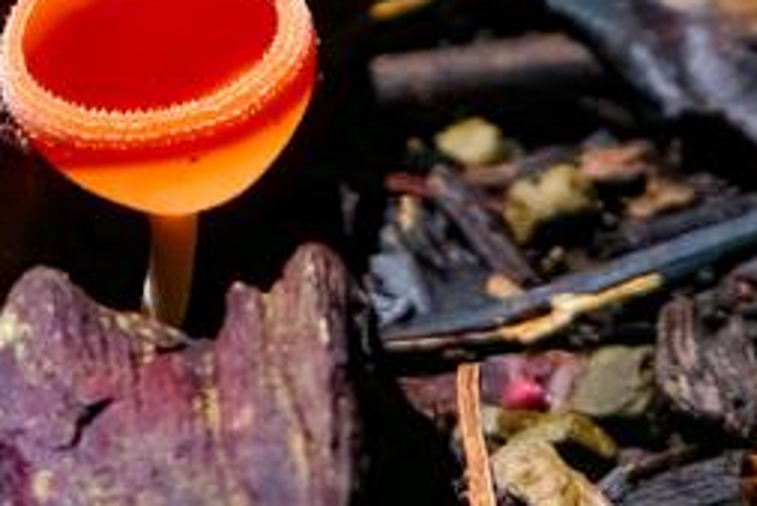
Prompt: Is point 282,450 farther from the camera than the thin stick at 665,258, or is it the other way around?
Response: the thin stick at 665,258

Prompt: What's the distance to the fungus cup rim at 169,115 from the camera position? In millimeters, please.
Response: 199 millimeters

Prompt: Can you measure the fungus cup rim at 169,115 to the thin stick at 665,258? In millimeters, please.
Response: 67 millimeters

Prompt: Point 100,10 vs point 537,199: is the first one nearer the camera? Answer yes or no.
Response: yes

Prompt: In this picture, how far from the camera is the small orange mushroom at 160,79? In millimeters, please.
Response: 226 millimeters

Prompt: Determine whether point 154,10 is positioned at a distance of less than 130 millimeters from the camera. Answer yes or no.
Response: no

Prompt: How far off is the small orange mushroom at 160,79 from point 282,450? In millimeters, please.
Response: 37 millimeters

